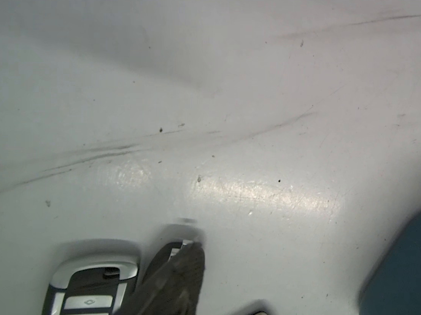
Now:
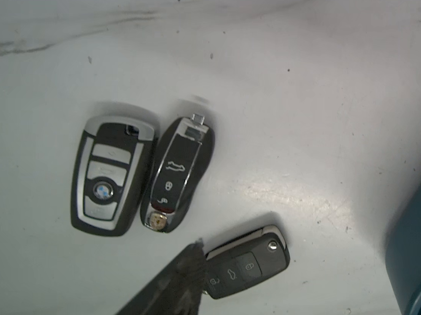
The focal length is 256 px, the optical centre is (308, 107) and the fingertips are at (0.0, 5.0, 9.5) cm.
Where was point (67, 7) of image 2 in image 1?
[12, 153]
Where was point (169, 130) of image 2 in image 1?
[156, 260]
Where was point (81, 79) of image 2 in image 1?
[38, 225]
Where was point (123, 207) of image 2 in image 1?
out of view
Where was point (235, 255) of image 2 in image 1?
out of view
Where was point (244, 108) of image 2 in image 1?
[234, 220]
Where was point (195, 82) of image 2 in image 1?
[181, 206]
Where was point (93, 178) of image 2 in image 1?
out of view
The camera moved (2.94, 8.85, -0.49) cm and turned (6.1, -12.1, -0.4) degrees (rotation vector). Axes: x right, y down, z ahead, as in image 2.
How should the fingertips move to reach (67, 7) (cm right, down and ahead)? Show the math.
In image 1: (12, 153)
Lens distortion: small
Without the rotation = (12, 153) rotated by (-6.1, 12.1, 0.4) degrees = (110, 169)
Shift in y = 169 − 7 = 162 px
Pixels from centre = 169 − 107 = 62 px
Depth = (focal length × move down − pixels from centre × move ahead) ÷ shift = (256 × 8.85 − 62 × (-0.49)) ÷ 162 = (2265.6 − (-30.38)) ÷ 162 = 2295.98 ÷ 162 = 14.2 cm
Right of the camera ≈ -13.4 cm
Down from the camera ≈ -5.2 cm
From the fingertips = (right, down, depth) − fingertips = (-13.4, -5.2, 14.2) − (0.0, 5.0, 9.5) = (-13.4, -10.2, 4.7) cm
Between the fingers? no
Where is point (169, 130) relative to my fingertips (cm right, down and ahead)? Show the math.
In image 1: (156, 260)
Lens distortion: small
Without the rotation = (156, 260) rotated by (-6.1, 12.1, 0.4) degrees = (213, 281)
Shift in y = 281 − 130 = 151 px
Pixels from centre = 281 − 107 = 174 px
Depth = (focal length × move down − pixels from centre × move ahead) ÷ shift = (256 × 8.85 − 174 × (-0.49)) ÷ 151 = (2265.6 − (-85.26)) ÷ 151 = 2350.86 ÷ 151 = 15.6 cm
Right of the camera = (x − centre x) × depth ÷ focal length = (169 − 308) × 15.6 ÷ 256 = -8.5 cm
Down from the camera = (y − centre y) × depth ÷ focal length = (130 − 107) × 15.6 ÷ 256 = 1.4 cm
From the fingertips = (right, down, depth) − fingertips = (-8.5, 1.4, 15.6) − (0.0, 5.0, 9.5) = (-8.5, -3.6, 6.1) cm
Between the fingers? no
